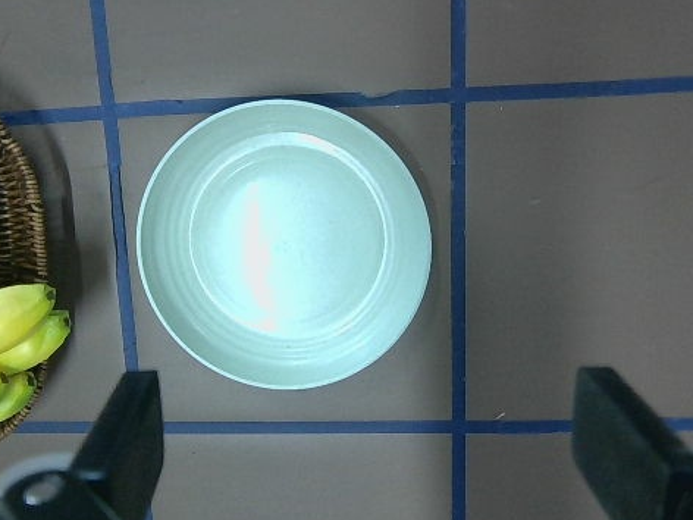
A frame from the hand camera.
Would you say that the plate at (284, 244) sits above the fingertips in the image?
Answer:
Yes.
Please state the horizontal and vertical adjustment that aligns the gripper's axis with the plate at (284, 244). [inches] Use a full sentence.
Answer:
The alignment correction needed for the plate at (284, 244) in the gripper frame is 1.6 in left and 1.8 in down.
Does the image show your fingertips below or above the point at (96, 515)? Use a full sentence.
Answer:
In the image, the fingertips are above the point at (96, 515).
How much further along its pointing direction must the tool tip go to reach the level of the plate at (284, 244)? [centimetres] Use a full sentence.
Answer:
Only counting the approach direction, the plate at (284, 244) is forward of the fingertip plane by 31.1 cm.
